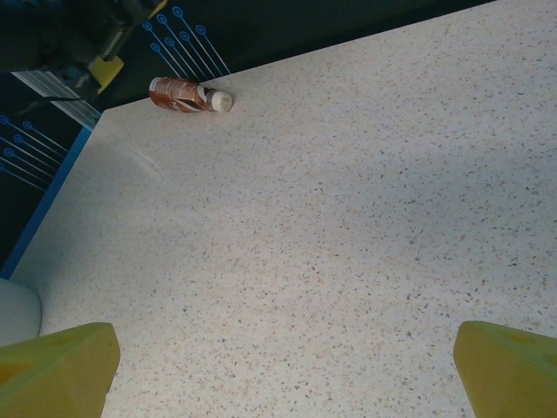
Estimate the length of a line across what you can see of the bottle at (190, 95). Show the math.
Physical size: about 5.2 cm
Endpoints: (187, 113), (193, 82)
Size in the image = sqrt((193 - 187)^2 + (113 - 82)^2) = 32 px
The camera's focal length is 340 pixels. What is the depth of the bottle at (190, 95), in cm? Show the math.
Distance from the camera = focal length * physical size / size in the image = 340 * 5.2 / 32 = 55.2 cm
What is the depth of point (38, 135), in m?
0.750
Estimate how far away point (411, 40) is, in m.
0.451
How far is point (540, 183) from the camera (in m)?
0.296
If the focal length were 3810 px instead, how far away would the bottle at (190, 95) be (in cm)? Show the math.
Distance from the camera = focal length * physical size / size in the image = 3810 * 5.2 / 32 = 619.1 cm
